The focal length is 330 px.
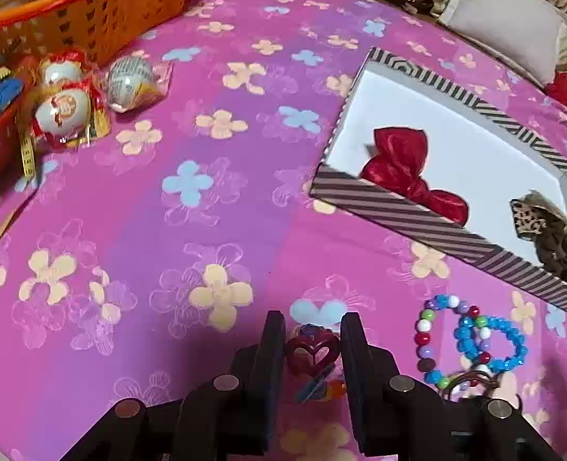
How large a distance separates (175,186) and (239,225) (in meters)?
0.059

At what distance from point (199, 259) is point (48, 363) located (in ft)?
0.413

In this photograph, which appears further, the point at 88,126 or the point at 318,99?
the point at 318,99

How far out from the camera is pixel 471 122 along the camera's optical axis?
0.352 metres

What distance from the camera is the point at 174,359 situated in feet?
0.562

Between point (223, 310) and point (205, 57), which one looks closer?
point (223, 310)

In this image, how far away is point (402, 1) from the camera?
2.234 ft

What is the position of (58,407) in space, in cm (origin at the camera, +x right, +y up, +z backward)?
(-14.0, -10.3, -14.0)

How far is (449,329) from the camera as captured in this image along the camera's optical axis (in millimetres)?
207

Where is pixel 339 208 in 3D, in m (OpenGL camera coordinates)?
(0.043, 0.017, -0.246)

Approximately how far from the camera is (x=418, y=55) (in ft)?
1.445

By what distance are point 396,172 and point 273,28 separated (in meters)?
0.301

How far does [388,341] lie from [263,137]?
191 millimetres

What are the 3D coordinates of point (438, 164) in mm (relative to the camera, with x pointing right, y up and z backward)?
(153, 68, -294)

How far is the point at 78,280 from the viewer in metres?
0.184

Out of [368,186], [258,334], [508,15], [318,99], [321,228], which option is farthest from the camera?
[508,15]

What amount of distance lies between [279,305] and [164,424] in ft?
0.441

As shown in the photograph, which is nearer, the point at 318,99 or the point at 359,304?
the point at 359,304

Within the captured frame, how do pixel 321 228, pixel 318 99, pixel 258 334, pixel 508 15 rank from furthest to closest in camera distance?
1. pixel 508 15
2. pixel 318 99
3. pixel 321 228
4. pixel 258 334

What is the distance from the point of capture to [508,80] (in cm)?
48.7

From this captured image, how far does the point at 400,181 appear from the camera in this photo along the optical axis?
24.3cm

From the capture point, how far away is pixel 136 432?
0.196ft

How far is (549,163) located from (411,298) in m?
0.337
